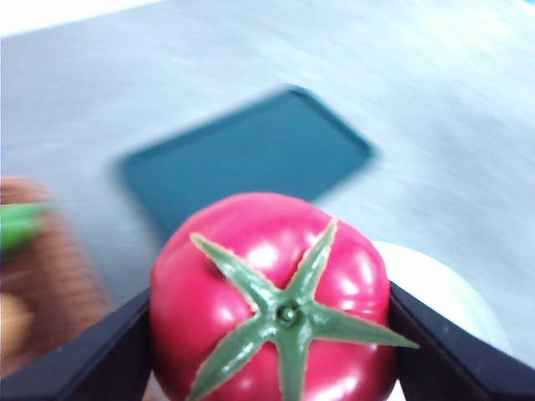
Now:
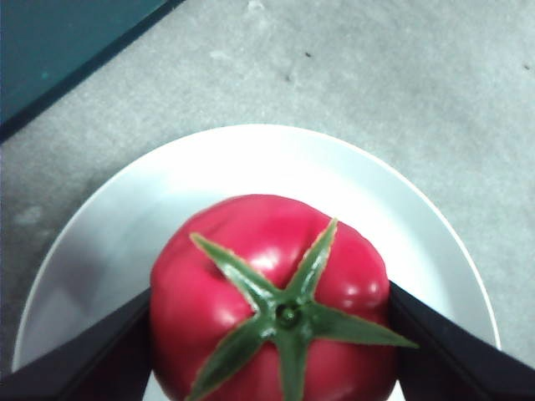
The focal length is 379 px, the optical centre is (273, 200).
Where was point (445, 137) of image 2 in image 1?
[488, 269]
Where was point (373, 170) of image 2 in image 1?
[440, 277]
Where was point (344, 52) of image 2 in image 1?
[429, 211]
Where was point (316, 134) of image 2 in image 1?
[410, 252]
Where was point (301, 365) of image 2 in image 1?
moved
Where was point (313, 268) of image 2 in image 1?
moved
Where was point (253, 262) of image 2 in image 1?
moved
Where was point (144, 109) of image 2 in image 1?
hidden
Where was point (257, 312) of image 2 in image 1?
moved
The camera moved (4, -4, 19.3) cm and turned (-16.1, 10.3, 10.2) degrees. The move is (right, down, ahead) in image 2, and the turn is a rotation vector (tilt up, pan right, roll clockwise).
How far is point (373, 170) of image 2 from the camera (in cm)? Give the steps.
In image 1: (440, 277)
Lens distortion: small
With the camera's turn undone = (440, 277) rotated by (16.1, -10.3, -10.2) degrees = (364, 145)
Disparity in y = 145 - 170 = -25 px
Pixels from centre = 145 - 200 = -55 px
Depth = (focal length · move down - pixels from centre · move ahead) / disparity = (379 · (-4) - (-55) · 19.3) / (-25) = (-1516 - (-1061.5)) / (-25) = -454.5 / (-25) = 18.2 cm
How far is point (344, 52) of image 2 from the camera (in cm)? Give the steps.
In image 1: (429, 211)
Lens distortion: small
With the camera's turn undone = (429, 211) rotated by (16.1, -10.3, -10.2) degrees = (349, 83)
Disparity in y = 83 - 52 = 31 px
Pixels from centre = 83 - 200 = -117 px
Depth = (focal length · move down - pixels from centre · move ahead) / disparity = (379 · (-4) - (-117) · 19.3) / 31 = (-1516 - (-2258.1)) / 31 = 742.1 / 31 = 23.9 cm
